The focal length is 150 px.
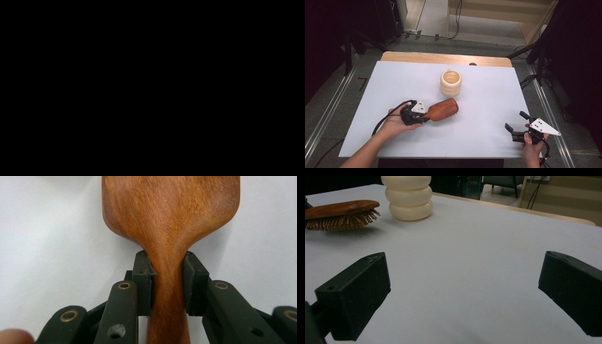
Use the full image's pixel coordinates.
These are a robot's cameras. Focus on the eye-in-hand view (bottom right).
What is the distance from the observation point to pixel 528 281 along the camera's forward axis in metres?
0.192

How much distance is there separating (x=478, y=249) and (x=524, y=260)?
71 millimetres

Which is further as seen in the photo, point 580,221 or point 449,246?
point 580,221

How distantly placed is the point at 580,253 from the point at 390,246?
313mm

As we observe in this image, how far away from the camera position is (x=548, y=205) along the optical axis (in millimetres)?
1322

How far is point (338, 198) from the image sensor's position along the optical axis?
485 millimetres

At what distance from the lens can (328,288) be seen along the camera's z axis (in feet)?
0.180

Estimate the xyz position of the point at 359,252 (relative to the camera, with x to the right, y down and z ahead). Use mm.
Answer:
(-152, -13, 245)

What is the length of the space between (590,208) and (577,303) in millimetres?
1548

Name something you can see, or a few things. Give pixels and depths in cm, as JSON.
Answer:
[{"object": "bristles", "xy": [340, 222], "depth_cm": 25.1}]

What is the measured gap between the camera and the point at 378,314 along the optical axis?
153 mm

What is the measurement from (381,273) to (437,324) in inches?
3.45

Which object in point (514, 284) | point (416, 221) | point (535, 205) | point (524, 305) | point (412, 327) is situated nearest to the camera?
point (412, 327)

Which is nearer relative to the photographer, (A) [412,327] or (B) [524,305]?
(A) [412,327]

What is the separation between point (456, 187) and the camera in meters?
1.594

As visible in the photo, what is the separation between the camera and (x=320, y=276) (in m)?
0.199

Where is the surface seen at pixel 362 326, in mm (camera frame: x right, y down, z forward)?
(-40, 29, 66)

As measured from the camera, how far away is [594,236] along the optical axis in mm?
291
